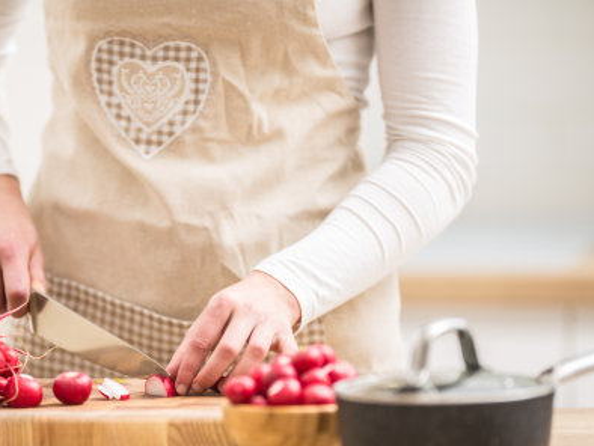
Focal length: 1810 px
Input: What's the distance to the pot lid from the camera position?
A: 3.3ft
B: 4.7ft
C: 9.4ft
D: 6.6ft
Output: B
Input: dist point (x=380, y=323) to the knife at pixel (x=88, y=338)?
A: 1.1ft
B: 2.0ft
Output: A
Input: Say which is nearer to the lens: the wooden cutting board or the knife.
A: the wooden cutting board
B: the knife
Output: A
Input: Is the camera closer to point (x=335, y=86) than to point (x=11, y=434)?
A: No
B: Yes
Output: A
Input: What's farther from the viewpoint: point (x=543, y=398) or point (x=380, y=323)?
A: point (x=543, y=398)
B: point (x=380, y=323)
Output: B
